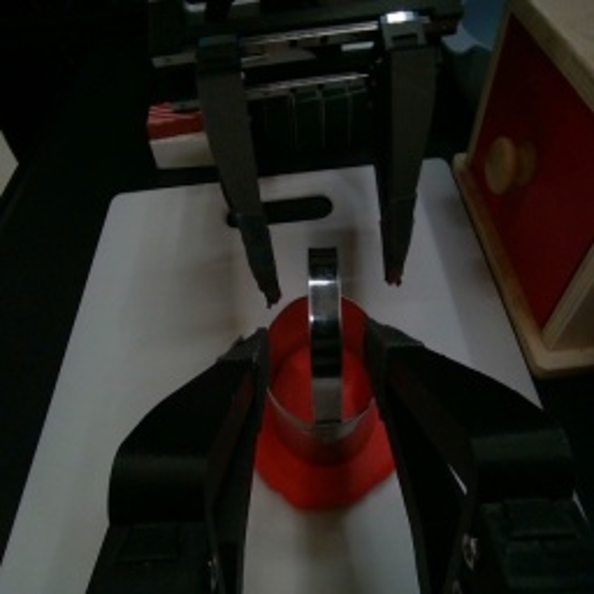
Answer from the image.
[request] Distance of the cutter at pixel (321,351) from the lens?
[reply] 142 mm
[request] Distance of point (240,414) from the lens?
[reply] 98 mm
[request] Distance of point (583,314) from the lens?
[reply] 188 mm
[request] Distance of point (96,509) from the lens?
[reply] 187 mm
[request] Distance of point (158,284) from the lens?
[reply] 258 mm
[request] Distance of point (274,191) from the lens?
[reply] 299 mm
